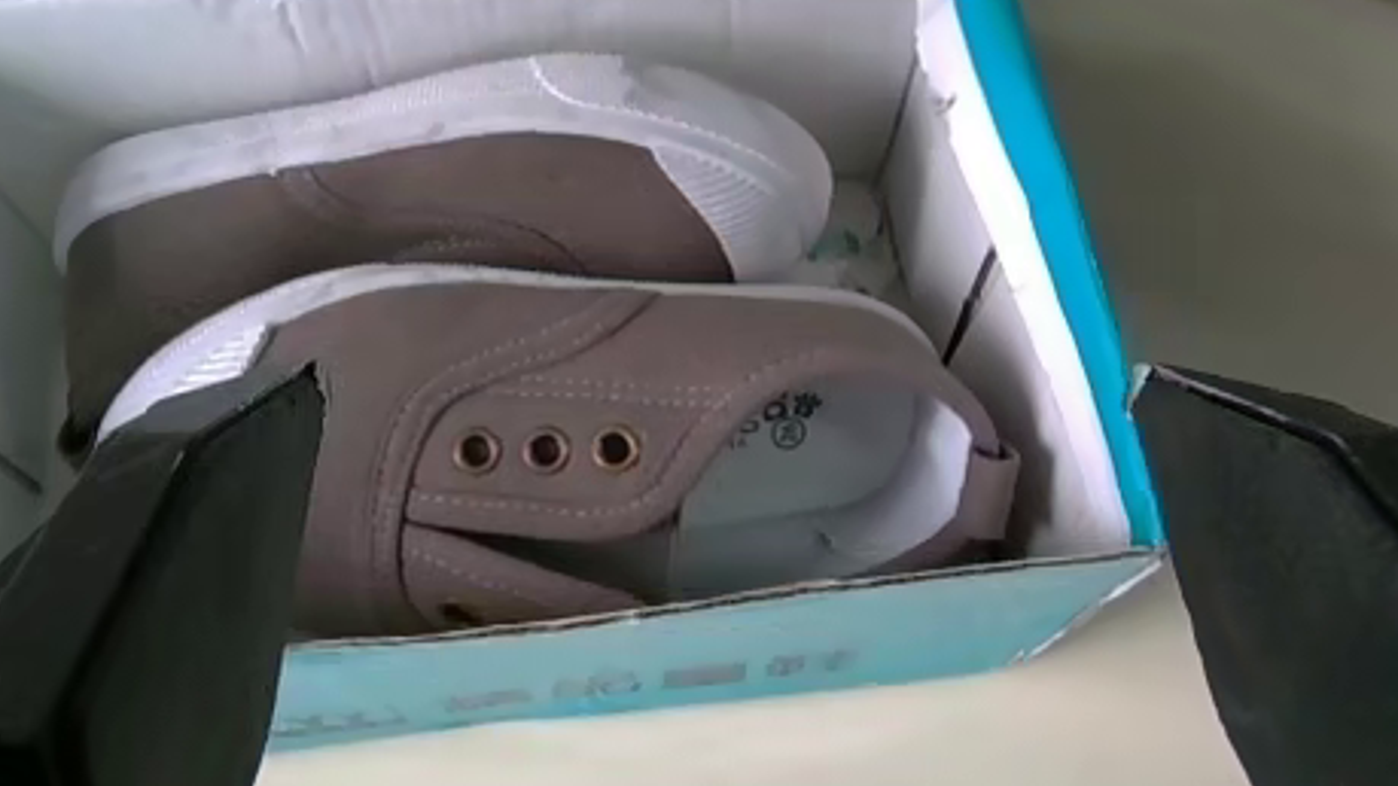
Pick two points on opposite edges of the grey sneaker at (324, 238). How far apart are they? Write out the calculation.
Actual size ≈ 14.3 cm
Edges: (68, 301), (796, 125)
Size in the image = √((796 - 68)² + (301 - 125)²) = 749 px
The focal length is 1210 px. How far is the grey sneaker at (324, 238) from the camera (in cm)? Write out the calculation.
Distance from the camera = focal length × actual size / size in the image = 1210 × 14.3 / 749 = 23.1 cm
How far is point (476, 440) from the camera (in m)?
0.20
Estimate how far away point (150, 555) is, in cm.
6.8
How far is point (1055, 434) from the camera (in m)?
0.19
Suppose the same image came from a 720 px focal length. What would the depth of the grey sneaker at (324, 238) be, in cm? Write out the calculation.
Distance from the camera = focal length × actual size / size in the image = 720 × 14.3 / 749 = 13.7 cm
